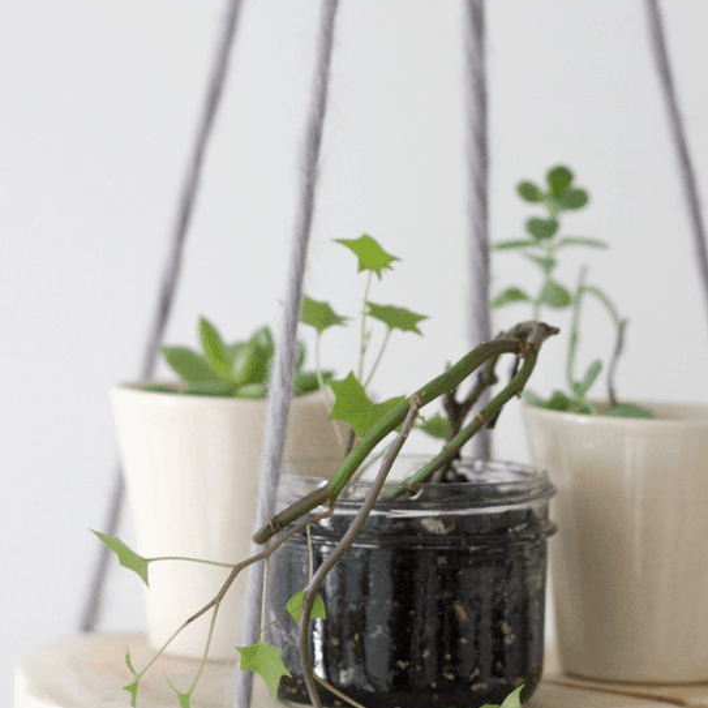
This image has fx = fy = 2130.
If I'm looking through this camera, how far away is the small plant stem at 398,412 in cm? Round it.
From where the picture was taken, the small plant stem at 398,412 is about 62 centimeters away.
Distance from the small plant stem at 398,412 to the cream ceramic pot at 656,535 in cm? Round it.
In the real scene, the cream ceramic pot at 656,535 and the small plant stem at 398,412 are separated by 16 centimeters, point to point.
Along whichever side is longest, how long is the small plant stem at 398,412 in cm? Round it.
Physically, the small plant stem at 398,412 is about 11 centimeters in length.
